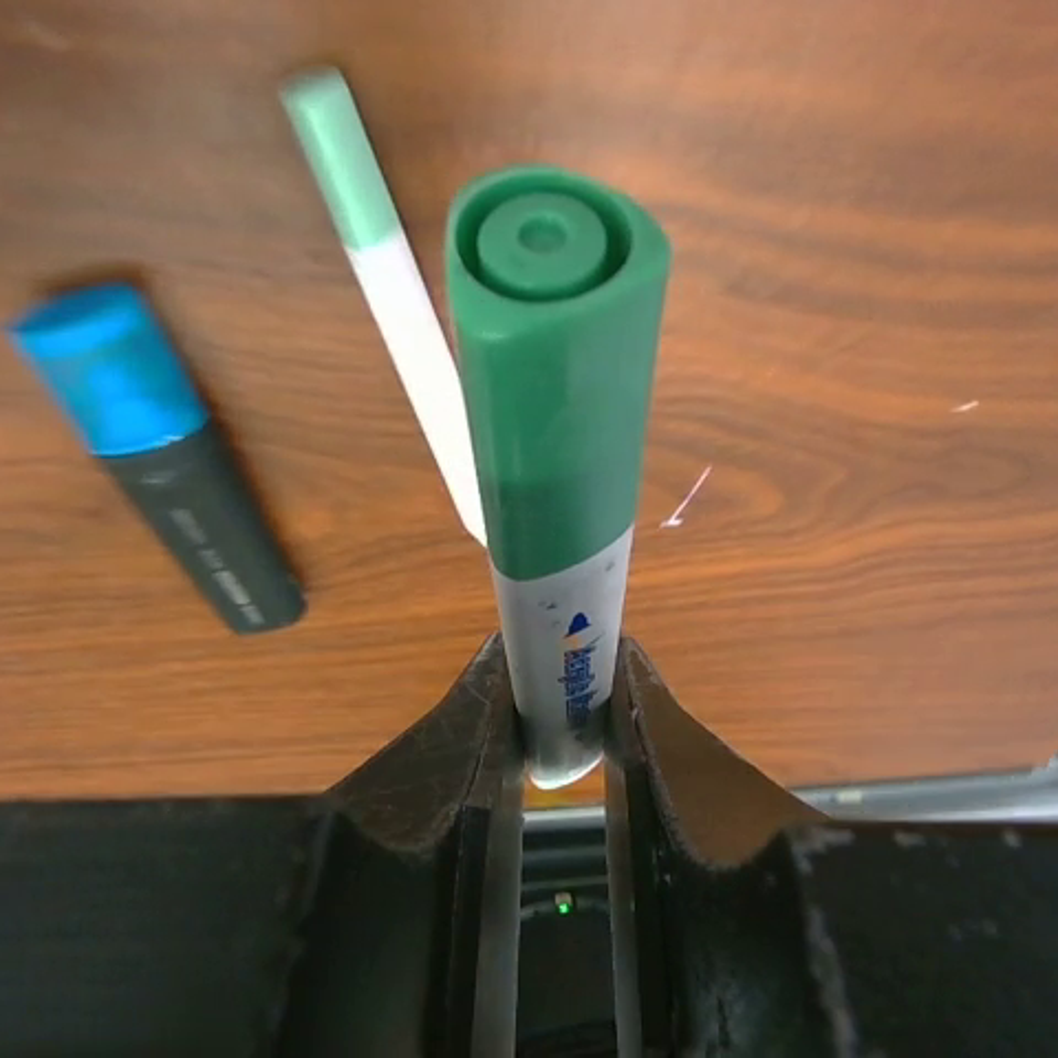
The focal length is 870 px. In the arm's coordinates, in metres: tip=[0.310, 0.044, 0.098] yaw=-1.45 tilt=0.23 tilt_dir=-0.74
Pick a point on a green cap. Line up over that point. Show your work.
Green cap: pixel (558, 265)
Where the gripper would land: (564, 646)
Offset right in the image: about -0.007 m
Offset up in the image: about 0.086 m
Image right, in the arm's axes = (cos(yaw), sin(yaw)) = (cos(-1.45), sin(-1.45)) = (0.121, -0.993)
Image up, in the arm's axes = (-sin(yaw), cos(yaw)) = (0.993, 0.121)
Move = offset right * image right + offset up * image up = -0.007 * (0.121, -0.993) + 0.086 * (0.993, 0.121) = (0.085, 0.017) m
New position = tip + move = (0.310, 0.044) + (0.085, 0.017) = (0.395, 0.061) m
Length of the move = sqrt(0.085^2 + 0.017^2) = 0.087 m
Already lined up (within 0.02 m)? 0.087 >= 0.02, so no
